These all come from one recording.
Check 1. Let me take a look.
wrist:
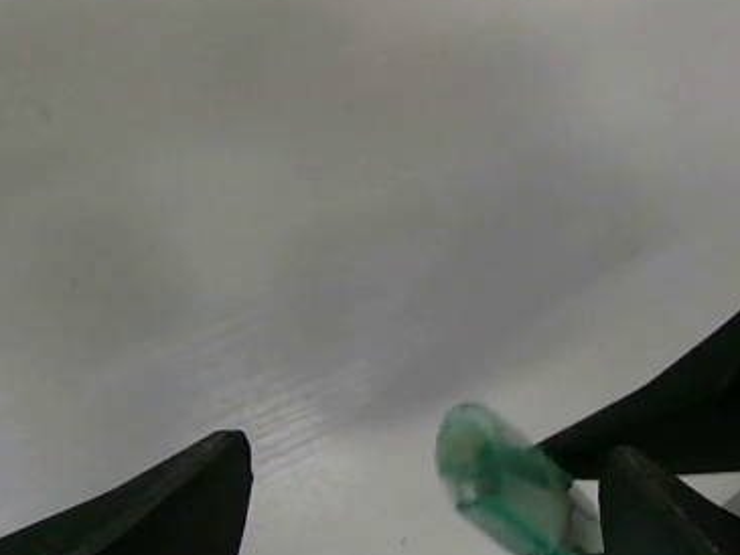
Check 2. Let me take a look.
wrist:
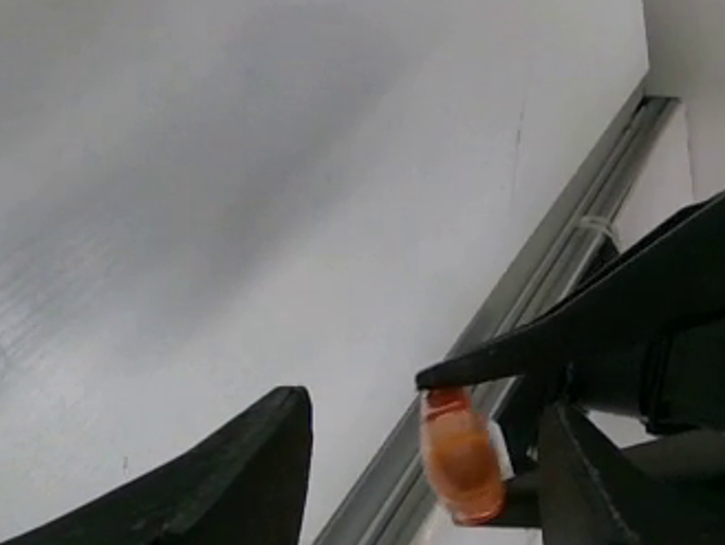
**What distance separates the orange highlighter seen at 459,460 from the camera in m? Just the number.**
0.169

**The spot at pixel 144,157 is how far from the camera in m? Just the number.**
0.299

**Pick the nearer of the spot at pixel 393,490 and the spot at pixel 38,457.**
spot at pixel 38,457

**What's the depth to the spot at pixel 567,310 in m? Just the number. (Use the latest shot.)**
0.158

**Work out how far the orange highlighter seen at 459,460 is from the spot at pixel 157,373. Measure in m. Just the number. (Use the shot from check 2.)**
0.169

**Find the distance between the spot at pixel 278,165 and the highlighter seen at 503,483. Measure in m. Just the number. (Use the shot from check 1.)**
0.158

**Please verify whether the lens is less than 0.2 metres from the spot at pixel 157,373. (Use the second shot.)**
Nope.

